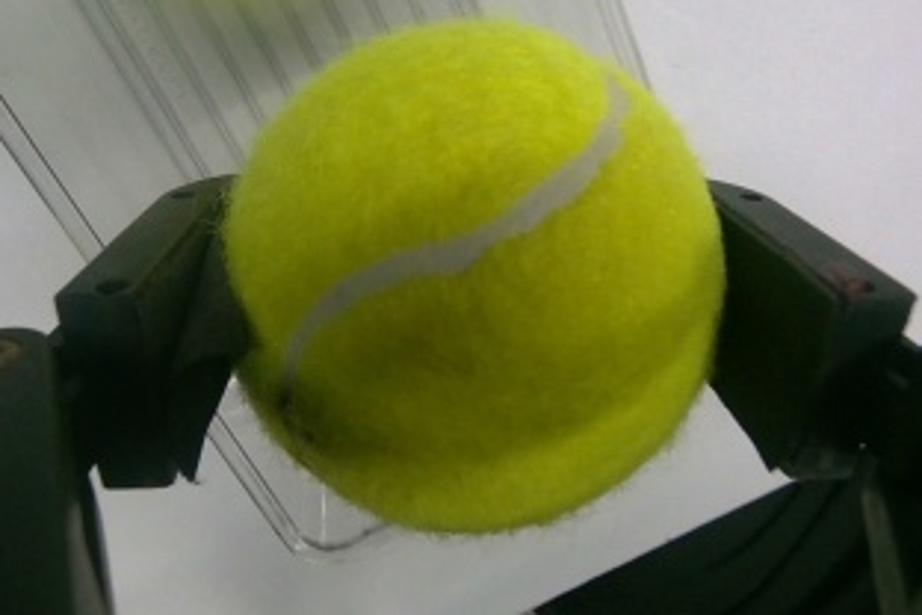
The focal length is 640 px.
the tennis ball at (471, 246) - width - 6 cm
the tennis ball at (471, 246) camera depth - 7 cm
